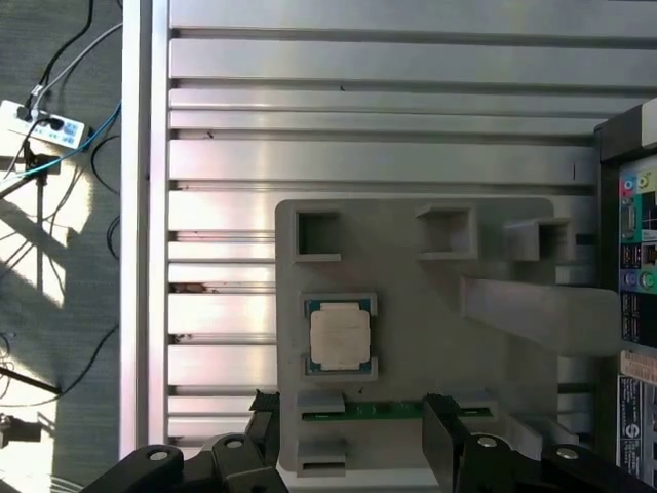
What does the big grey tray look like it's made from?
It seems to be made of grey plastic.

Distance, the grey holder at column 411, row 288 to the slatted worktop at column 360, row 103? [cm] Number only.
15.0

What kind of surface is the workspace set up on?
A slatted metal table

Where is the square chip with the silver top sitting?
It is sitting in a square holder on the grey tray.

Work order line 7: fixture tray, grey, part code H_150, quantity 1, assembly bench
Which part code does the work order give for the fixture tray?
H_150

